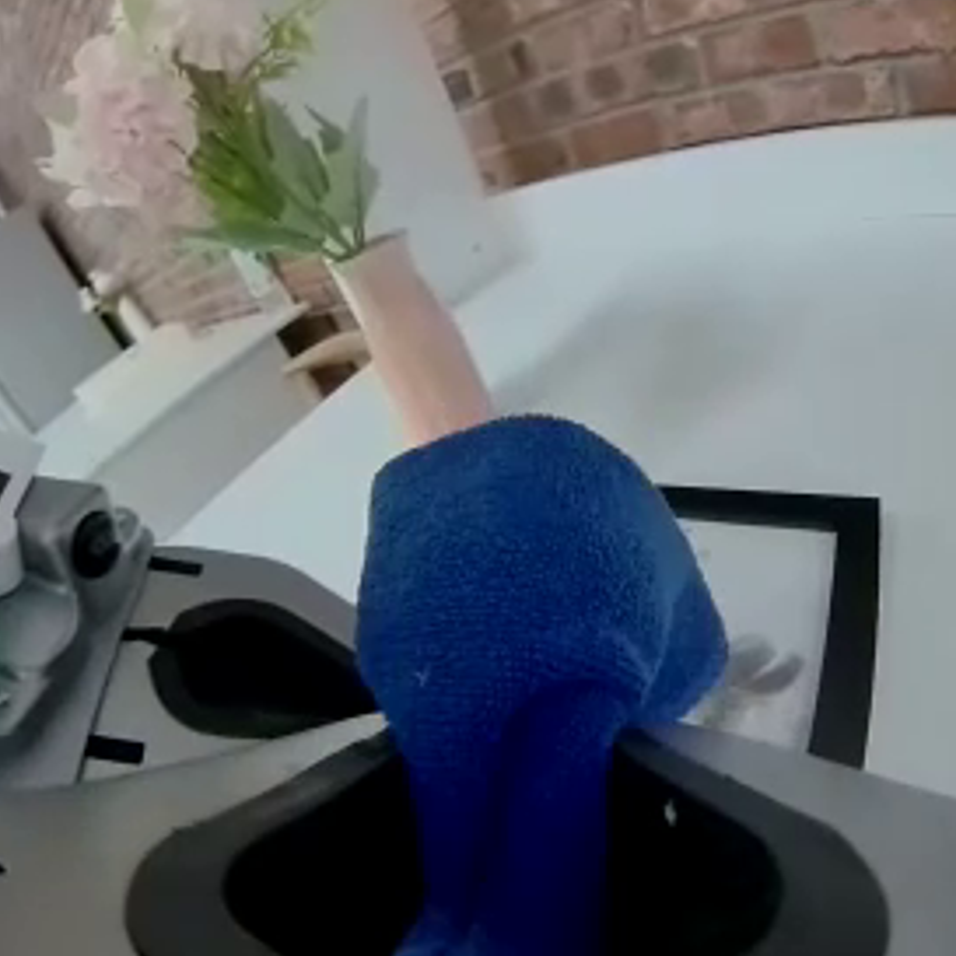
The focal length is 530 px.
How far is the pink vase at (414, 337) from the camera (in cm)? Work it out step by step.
Actual span ≈ 4.8 cm
Opposite edges: (373, 356), (453, 321)
Span in the image = √((453 - 373)² + (356 - 321)²) = 87 px
Distance = focal length × actual span / span in the image = 530 × 4.8 / 87 = 29.2 cm
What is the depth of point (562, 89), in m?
0.526
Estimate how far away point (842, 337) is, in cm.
27.1
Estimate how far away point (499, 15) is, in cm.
49.5
